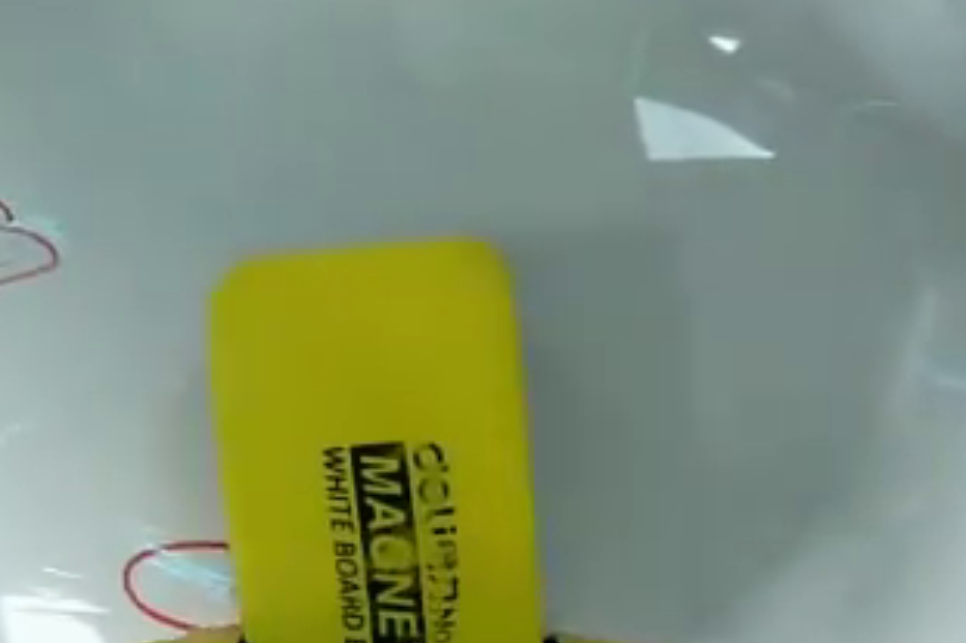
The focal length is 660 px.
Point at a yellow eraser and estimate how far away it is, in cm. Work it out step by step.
Position in the image: (368, 364)
Edges: (236, 572), (533, 543)
Apparent span = √((533 − 236)² + (572 − 543)²) = 298 px
Physical span ≈ 4.5 cm
Depth = focal length × physical span / apparent span = 660 × 4.5 / 298 = 10.0 cm
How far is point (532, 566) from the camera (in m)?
0.094
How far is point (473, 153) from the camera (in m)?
0.137
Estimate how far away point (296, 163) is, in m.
0.136
